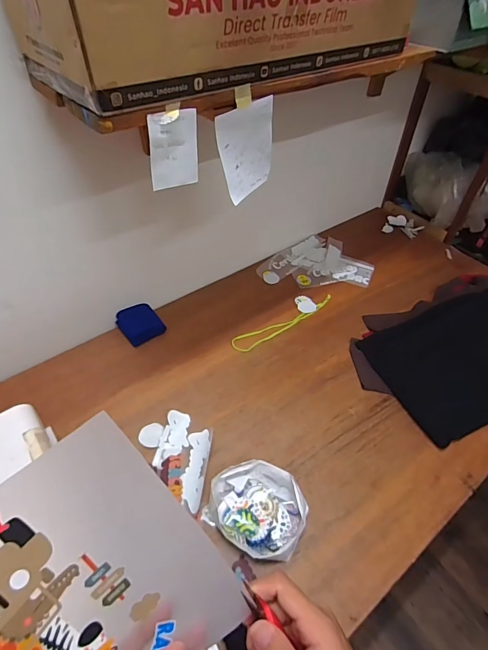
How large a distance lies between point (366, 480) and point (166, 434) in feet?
1.534

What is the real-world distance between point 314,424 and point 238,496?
25.6 cm

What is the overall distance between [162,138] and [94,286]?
60.6 centimetres

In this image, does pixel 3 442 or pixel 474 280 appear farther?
pixel 474 280

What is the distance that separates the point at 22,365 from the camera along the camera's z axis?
3.306ft

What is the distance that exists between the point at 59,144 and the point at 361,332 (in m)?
0.921

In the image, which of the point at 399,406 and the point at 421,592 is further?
the point at 421,592

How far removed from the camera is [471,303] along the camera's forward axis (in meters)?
1.091

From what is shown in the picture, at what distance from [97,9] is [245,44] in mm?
207

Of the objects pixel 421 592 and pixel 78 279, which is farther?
pixel 421 592

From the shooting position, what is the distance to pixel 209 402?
950 millimetres

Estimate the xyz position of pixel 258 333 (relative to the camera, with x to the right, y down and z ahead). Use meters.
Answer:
(0.044, 0.026, 1.108)

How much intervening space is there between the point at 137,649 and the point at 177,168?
56.7cm

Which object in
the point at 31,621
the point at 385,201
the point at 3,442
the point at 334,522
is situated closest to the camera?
the point at 31,621

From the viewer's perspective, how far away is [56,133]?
0.807 meters

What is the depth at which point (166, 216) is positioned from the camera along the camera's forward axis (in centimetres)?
106.0

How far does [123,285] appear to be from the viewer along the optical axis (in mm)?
1086

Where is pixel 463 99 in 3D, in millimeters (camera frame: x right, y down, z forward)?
(779, -802, 1322)

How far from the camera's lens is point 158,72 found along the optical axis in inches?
18.81

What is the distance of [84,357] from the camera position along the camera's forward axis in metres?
1.054

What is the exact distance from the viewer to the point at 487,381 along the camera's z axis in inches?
39.74

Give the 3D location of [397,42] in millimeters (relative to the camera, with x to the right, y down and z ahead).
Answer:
(290, -533, 701)

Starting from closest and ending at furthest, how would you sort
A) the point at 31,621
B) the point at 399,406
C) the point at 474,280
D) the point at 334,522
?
1. the point at 31,621
2. the point at 334,522
3. the point at 399,406
4. the point at 474,280
